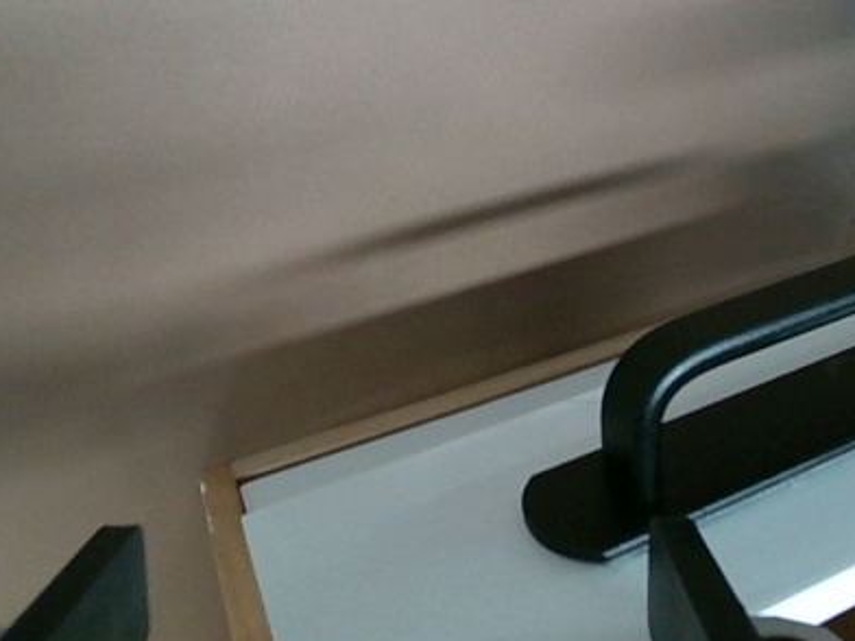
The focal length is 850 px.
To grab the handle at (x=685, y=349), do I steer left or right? right
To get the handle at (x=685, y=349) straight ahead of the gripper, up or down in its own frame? up
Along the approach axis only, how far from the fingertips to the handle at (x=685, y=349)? about 67 mm
